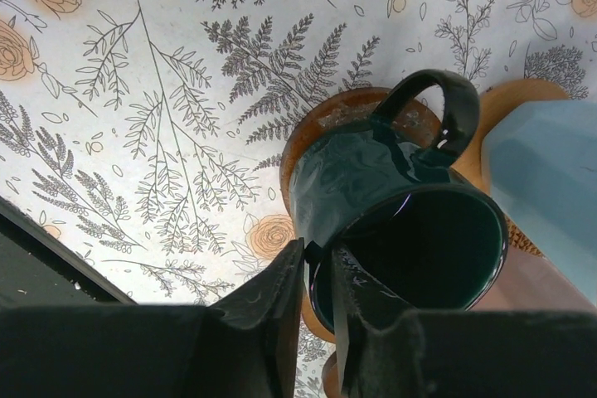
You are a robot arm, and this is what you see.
**Question:** What's the distance between the gripper's fingertips and the glossy dark green ceramic mug @ (381,198)? Give it in centimeters.
**Answer:** 3.9cm

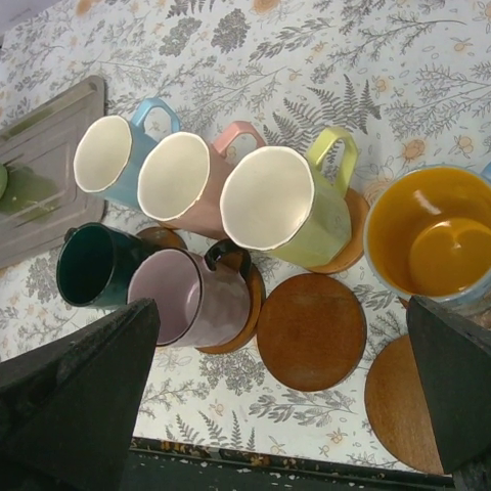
**Question:** What's the distance between the gripper's fingertips and the pink mug @ (203,294)? Give it in centimeters.
**Answer:** 23.2cm

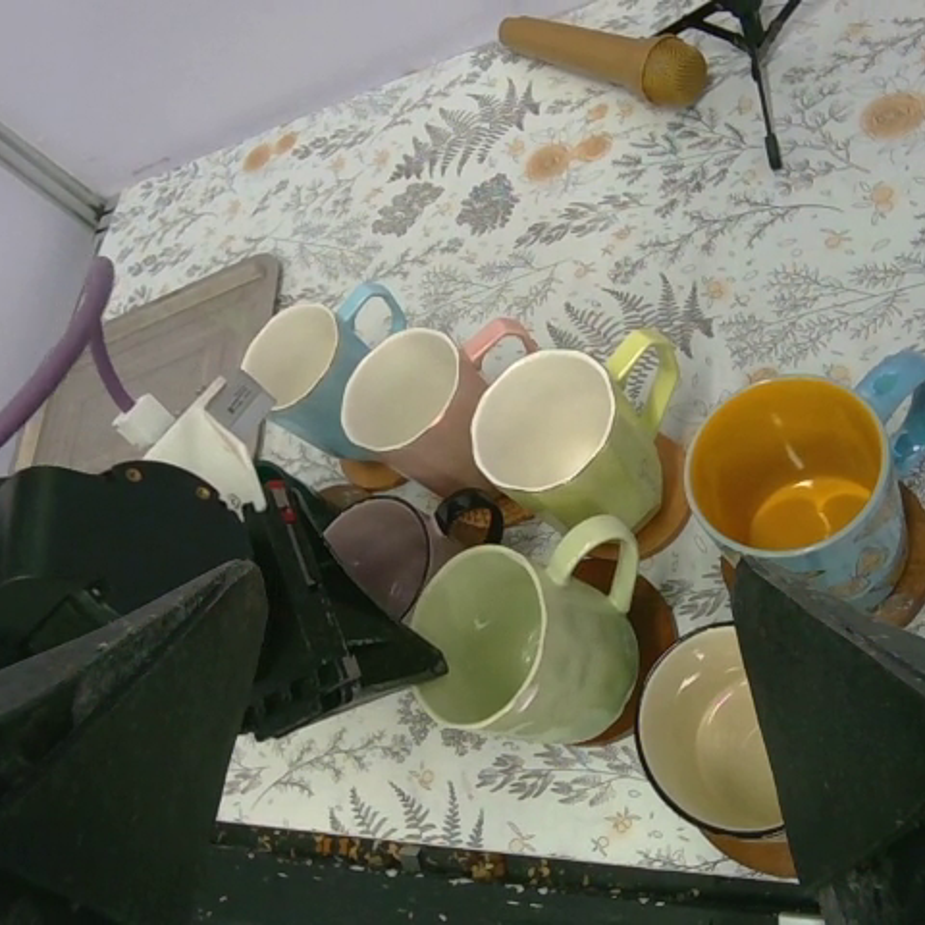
**Question:** What's the distance between the gripper's fingertips and the blue cup @ (796,463)? Give it in centimeters.
**Answer:** 32.7cm

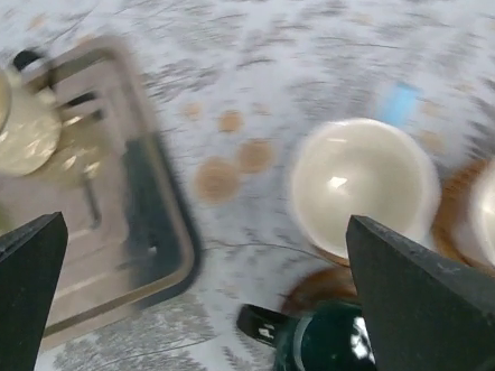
**Question:** What's the distance between the gripper's fingertips and the metal tray @ (131,253)? Give it in centimeters.
**Answer:** 29.6cm

